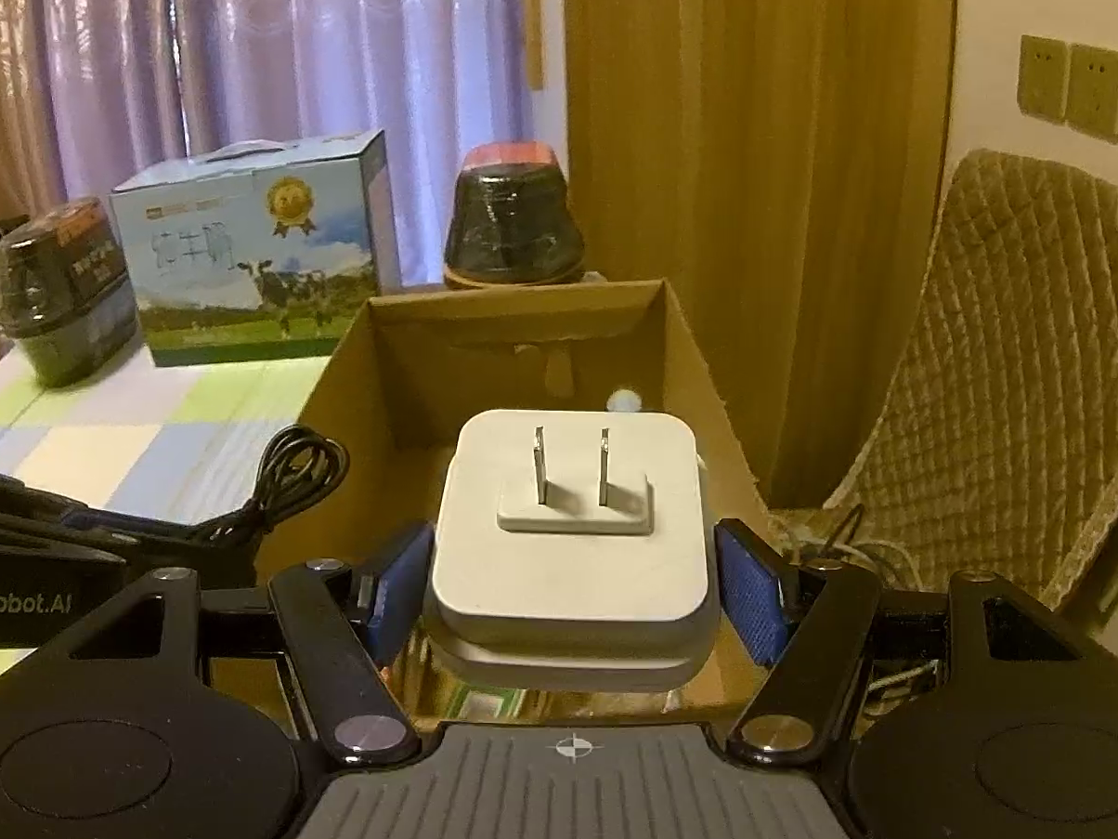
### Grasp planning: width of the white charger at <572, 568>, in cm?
5.1 centimeters.

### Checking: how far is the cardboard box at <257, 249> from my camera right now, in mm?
605 millimeters.

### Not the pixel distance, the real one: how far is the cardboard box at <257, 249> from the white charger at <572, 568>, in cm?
58.7 centimeters.

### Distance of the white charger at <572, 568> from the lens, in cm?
11.9 centimeters.

